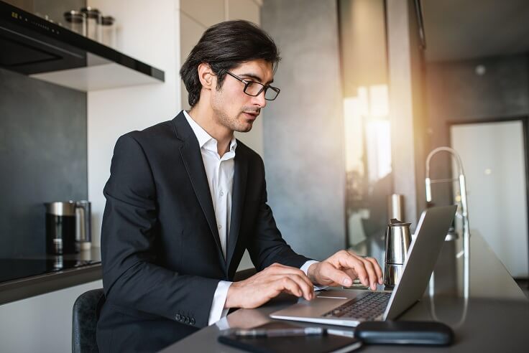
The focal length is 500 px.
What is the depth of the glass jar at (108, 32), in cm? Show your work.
Edge pixels: (108, 15), (105, 45)
Physical size ≈ 15.8 cm
Size in the image = sqrt((108 - 105)^2 + (45 - 15)^2) = 30 px
Depth = focal length * physical size / size in the image = 500 * 15.8 / 30 = 263.3 cm
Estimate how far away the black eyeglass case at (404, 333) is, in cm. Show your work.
Edge pixels: (354, 331), (454, 334)
Physical size ≈ 15.4 cm
Size in the image = sqrt((454 - 354)^2 + (334 - 331)^2) = 100 px
Depth = focal length * physical size / size in the image = 500 * 15.4 / 100 = 77.0 cm
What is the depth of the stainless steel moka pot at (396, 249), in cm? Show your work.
Edge pixels: (394, 218), (391, 289)
Physical size ≈ 18.0 cm
Size in the image = sqrt((394 - 391)^2 + (289 - 218)^2) = 71 px
Depth = focal length * physical size / size in the image = 500 * 18.0 / 71 = 126.8 cm
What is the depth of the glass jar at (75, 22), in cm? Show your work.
Edge pixels: (75, 10), (75, 32)
Physical size ≈ 10.8 cm
Size in the image = 32 - 10 = 22 px
Depth = focal length * physical size / size in the image = 500 * 10.8 / 22 = 245.5 cm
